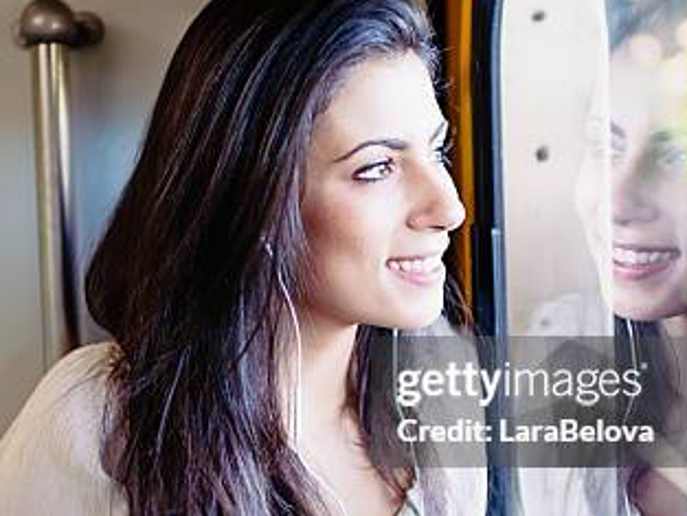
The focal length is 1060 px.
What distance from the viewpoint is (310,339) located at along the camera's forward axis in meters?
0.78

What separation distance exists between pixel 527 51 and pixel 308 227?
211 mm

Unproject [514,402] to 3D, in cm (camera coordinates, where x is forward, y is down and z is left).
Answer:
(82, 11, -13)

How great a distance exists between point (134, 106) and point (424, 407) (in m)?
0.32

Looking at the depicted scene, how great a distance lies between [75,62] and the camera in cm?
80

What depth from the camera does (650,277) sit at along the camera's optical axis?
0.80 m

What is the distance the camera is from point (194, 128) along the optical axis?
76 cm

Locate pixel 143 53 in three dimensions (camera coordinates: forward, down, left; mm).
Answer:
(793, -155, 151)

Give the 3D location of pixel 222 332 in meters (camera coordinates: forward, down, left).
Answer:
(0.77, 0.05, 0.09)

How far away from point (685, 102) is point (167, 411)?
0.44m

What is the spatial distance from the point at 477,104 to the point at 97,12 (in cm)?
30

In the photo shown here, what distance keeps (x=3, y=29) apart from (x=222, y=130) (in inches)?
8.0

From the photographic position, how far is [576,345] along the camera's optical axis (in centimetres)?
82

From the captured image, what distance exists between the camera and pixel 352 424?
0.80 m

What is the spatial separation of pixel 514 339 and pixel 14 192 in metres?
0.40

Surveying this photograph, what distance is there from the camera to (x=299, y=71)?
0.74 m

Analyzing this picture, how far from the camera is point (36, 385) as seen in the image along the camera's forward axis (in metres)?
0.79

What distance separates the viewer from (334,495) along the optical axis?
2.61 ft
